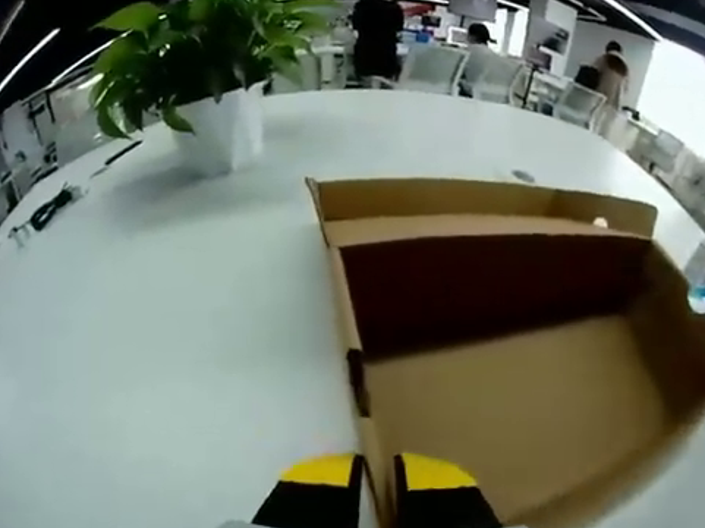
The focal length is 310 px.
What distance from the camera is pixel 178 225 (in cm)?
34.2

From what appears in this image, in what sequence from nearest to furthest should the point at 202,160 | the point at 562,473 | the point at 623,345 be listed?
the point at 562,473 → the point at 623,345 → the point at 202,160

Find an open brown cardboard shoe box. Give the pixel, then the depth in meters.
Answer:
[523,395], 0.167 meters

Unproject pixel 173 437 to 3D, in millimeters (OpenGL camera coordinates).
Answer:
(-129, -115, -165)

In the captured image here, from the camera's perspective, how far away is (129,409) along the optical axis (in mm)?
176

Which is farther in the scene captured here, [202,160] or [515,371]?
[202,160]

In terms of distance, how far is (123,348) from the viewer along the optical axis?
21.6 centimetres

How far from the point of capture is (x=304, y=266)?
0.927ft

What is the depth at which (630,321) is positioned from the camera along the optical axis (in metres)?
0.21

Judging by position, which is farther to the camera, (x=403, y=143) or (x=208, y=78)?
(x=403, y=143)

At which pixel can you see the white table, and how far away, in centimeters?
(144, 351), 21.5 centimeters

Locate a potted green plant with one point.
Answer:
[195, 43]

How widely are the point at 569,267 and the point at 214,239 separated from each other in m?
0.34

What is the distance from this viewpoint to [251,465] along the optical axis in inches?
6.15

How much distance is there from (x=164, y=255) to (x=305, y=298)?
0.18 meters

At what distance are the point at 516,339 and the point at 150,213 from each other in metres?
0.46

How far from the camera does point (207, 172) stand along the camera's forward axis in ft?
1.43

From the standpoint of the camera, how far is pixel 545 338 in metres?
0.20

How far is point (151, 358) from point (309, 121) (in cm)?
54.4

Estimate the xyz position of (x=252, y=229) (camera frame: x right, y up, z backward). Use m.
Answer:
(-0.109, 0.039, -0.326)
